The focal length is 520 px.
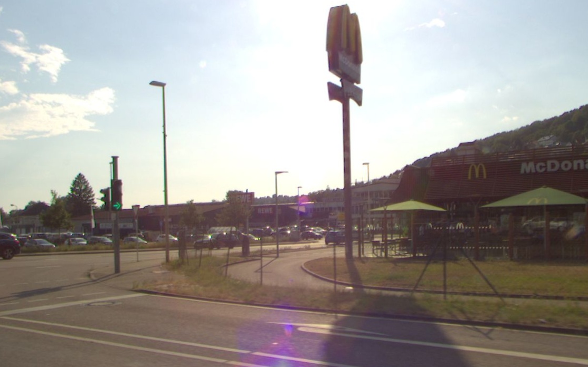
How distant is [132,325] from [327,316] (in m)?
3.31

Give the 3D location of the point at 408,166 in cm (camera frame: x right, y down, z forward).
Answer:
(839, -115, 3847)

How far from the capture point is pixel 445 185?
33.9 meters

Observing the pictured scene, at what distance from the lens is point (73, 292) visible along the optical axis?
43.2 ft

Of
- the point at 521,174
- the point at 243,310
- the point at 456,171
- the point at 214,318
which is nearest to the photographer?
the point at 214,318

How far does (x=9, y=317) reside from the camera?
9123 millimetres

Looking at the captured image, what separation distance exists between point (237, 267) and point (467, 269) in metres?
10.4

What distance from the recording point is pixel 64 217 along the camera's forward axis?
45545mm

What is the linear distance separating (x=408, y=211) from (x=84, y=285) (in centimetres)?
1920

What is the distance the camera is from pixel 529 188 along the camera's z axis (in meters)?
30.7

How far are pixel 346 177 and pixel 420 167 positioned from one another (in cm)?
1212

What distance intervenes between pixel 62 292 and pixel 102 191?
6390mm

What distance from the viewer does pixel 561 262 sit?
71.3 feet

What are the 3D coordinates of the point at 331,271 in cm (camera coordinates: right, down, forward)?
(147, 337, 2045)

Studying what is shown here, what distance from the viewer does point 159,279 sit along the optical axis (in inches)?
622

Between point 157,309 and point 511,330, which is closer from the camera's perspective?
point 511,330

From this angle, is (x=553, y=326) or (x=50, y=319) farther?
(x=50, y=319)

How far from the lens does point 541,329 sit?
7.63 metres

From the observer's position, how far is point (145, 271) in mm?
19077

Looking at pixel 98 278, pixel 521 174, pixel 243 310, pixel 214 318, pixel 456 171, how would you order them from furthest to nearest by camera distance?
pixel 456 171, pixel 521 174, pixel 98 278, pixel 243 310, pixel 214 318

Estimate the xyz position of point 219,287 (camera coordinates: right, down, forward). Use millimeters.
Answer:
(-1878, 2520, 12922)

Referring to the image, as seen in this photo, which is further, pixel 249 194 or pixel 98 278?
pixel 249 194

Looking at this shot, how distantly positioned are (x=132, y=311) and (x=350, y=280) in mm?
9395
